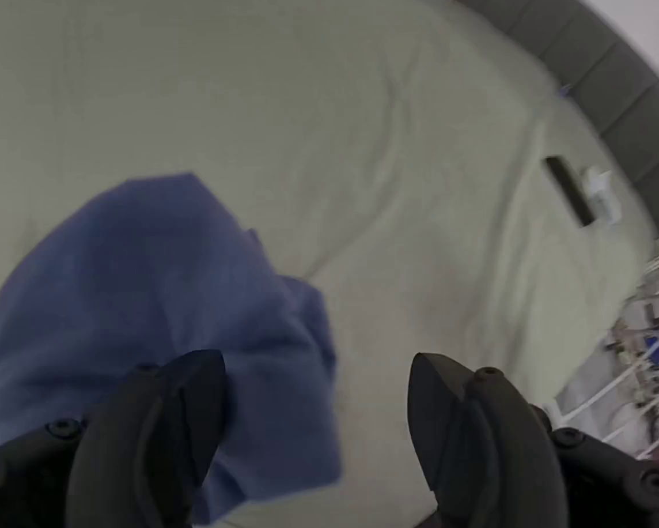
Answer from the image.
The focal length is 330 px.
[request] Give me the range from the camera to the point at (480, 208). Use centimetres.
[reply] 36.9
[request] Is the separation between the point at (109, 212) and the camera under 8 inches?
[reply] Yes
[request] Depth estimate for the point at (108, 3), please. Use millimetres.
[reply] 308
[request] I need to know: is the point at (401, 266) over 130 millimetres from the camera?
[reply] Yes
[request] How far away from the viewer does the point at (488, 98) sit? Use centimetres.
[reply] 52.4
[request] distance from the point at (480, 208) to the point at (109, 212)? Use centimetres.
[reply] 37.7
